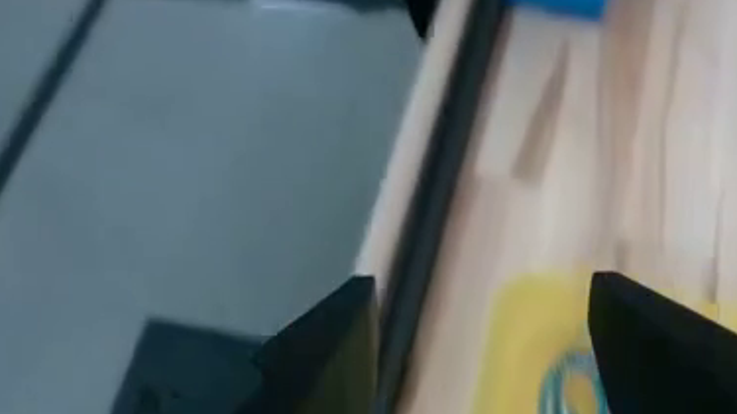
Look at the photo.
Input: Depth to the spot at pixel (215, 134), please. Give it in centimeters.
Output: 150.8 cm
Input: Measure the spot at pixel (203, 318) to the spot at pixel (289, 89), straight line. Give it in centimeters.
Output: 55.6 cm
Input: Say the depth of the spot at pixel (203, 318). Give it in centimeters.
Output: 131.6 cm
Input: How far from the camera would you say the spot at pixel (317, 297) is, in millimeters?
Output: 1271 mm
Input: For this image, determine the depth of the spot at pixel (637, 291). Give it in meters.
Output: 0.093 m
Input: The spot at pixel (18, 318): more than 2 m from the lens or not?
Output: no
